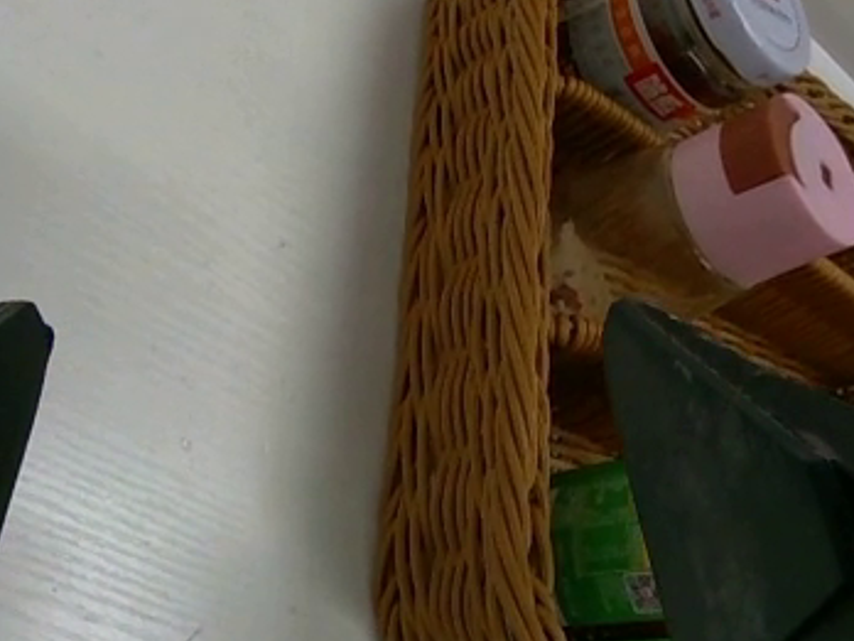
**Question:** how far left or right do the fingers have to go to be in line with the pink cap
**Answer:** Right 4.6 inches

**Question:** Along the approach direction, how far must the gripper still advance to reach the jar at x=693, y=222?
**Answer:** 3.4 inches

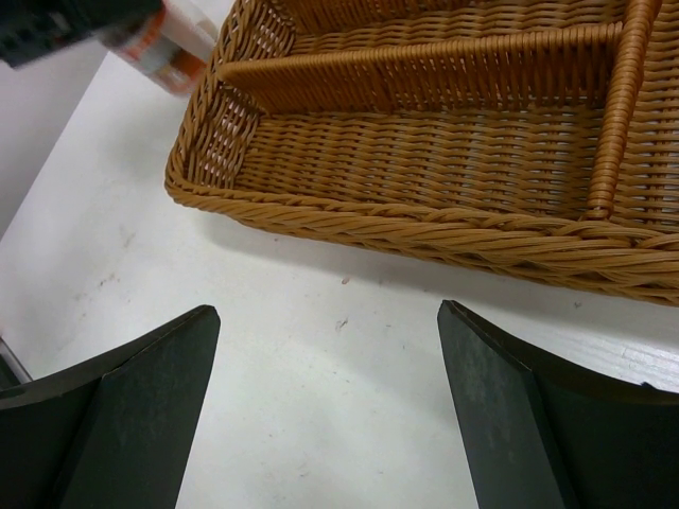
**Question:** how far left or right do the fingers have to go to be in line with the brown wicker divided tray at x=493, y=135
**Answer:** Right 3.6 inches

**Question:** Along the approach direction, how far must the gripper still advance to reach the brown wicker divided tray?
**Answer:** 4.9 inches

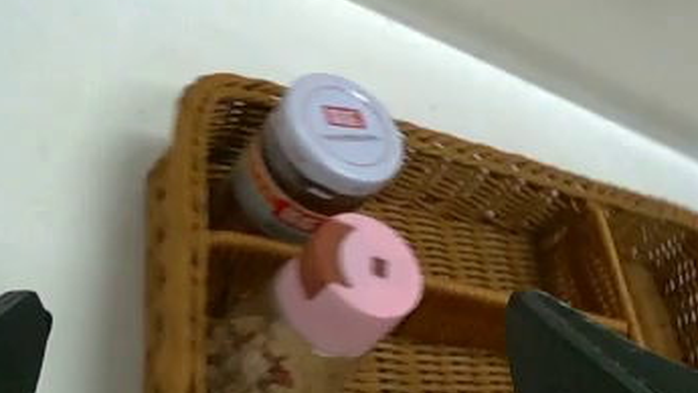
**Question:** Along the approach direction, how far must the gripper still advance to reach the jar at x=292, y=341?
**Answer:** 3.1 inches

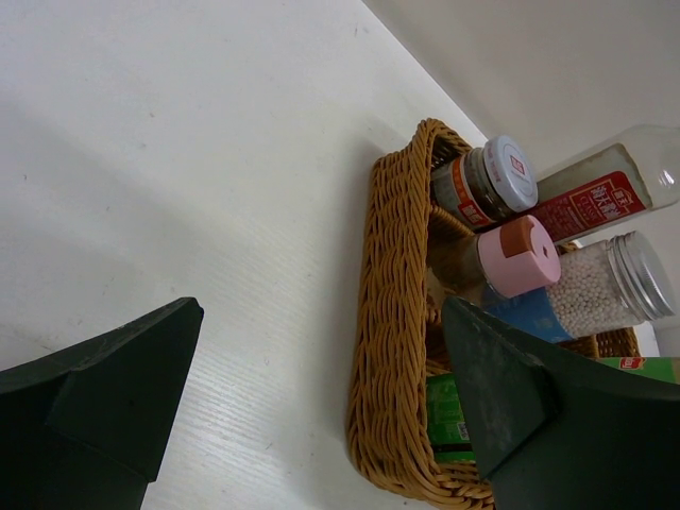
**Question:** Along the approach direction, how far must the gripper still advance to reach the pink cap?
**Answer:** 3.2 inches

